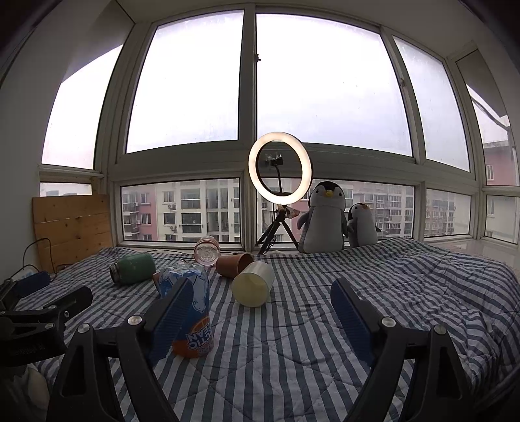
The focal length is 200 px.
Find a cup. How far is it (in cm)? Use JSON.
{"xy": [252, 286], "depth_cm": 37.0}
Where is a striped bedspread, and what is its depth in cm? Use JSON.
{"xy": [282, 359], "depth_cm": 22.4}
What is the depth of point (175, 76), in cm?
74.2
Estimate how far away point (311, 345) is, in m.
0.250
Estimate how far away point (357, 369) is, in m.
0.184
